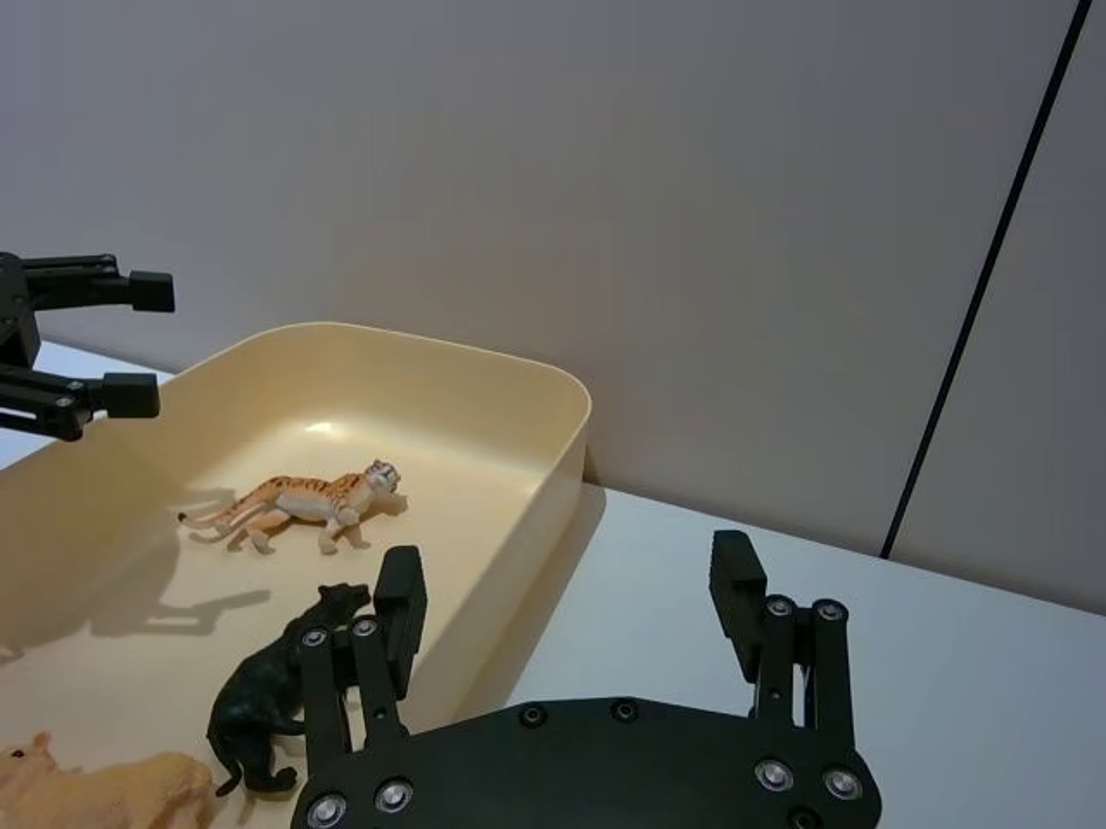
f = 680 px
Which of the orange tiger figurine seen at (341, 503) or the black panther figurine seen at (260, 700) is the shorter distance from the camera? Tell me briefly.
The black panther figurine is nearer.
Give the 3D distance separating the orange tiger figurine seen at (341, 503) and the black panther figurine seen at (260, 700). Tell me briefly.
My estimate is 13.3 cm.
